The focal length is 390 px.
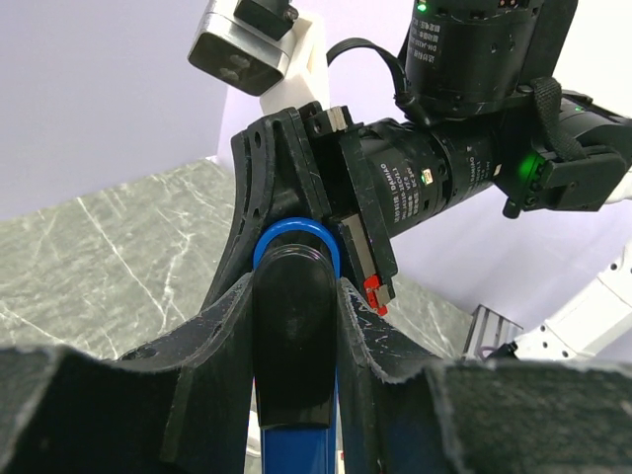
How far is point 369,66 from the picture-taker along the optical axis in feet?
2.314

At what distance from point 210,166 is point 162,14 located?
341 mm

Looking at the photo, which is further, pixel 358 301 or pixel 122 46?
pixel 122 46

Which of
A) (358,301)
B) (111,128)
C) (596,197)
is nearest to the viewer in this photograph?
(358,301)

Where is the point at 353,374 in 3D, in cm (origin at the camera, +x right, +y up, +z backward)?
(0.3, -1.2, -3.3)

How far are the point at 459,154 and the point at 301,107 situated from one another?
0.088m

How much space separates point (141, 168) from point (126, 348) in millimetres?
424

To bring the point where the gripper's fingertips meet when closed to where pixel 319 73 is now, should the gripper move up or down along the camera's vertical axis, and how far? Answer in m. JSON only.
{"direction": "up", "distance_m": 0.091}

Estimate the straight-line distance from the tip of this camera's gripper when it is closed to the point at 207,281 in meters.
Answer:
0.498

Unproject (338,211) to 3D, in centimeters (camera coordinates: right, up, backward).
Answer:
(1.1, 1.2, -17.4)

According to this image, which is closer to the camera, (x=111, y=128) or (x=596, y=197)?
(x=596, y=197)

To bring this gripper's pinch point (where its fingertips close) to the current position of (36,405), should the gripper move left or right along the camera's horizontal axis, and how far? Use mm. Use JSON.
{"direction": "left", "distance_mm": 17}

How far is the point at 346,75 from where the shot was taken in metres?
0.733

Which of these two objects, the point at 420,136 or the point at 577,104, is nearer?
the point at 420,136

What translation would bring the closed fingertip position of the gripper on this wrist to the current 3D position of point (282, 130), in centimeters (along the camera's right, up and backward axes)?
(-0.7, 6.2, -0.8)

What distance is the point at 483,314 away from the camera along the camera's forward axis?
0.769 metres

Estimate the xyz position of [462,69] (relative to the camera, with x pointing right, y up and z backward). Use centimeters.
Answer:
(6.7, 7.7, -17.4)

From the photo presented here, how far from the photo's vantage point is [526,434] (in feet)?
0.100

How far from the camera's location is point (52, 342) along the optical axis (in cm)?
46.2

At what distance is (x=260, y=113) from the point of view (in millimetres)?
864

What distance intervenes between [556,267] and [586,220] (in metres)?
0.098

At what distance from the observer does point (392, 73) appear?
201 mm

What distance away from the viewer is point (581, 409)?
3.2cm

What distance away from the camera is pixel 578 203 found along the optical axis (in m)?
0.219

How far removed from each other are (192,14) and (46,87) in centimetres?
28.5

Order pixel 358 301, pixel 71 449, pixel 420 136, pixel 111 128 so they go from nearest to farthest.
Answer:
pixel 71 449
pixel 358 301
pixel 420 136
pixel 111 128

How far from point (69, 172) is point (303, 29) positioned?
2.047 ft
